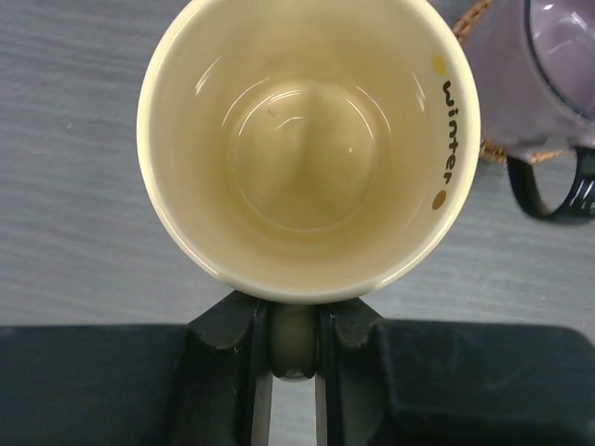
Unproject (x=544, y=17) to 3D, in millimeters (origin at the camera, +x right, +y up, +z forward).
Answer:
(138, 116, 202)

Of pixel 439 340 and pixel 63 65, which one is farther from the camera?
pixel 63 65

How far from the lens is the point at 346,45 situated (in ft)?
0.349

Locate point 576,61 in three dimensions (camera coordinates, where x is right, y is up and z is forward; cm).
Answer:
(15.8, 9.2, 20.4)

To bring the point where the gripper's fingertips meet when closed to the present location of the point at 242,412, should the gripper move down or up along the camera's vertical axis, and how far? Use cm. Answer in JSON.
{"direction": "down", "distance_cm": 1.6}

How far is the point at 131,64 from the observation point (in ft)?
0.744

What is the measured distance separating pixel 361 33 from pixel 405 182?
0.148ft

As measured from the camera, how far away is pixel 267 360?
89 mm

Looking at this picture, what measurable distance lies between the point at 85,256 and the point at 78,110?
95 millimetres

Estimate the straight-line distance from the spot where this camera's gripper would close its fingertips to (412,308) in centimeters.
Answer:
11.1

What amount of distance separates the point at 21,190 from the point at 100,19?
0.402ft

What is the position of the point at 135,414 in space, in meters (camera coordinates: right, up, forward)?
(-0.013, -0.016, 0.030)

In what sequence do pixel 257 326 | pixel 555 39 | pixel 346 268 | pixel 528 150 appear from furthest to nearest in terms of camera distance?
pixel 555 39
pixel 528 150
pixel 346 268
pixel 257 326

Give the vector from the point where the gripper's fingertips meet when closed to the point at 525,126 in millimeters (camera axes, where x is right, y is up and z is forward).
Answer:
(98, 58, 1)

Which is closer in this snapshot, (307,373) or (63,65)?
(307,373)

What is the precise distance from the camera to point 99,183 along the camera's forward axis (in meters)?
0.234

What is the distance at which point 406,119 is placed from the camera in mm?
112

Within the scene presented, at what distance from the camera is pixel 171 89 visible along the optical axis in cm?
9.5

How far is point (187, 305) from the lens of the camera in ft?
0.777

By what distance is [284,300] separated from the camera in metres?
0.090

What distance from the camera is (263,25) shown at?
101 mm

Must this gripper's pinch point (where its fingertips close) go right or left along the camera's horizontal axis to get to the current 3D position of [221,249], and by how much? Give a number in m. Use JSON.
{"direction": "left", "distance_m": 0.018}

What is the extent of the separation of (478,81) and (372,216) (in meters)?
0.096

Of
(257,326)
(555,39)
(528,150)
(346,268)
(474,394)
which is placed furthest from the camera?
(555,39)

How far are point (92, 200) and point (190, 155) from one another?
16.2 centimetres

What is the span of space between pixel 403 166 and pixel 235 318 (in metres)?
0.072

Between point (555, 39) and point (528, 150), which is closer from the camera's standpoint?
point (528, 150)
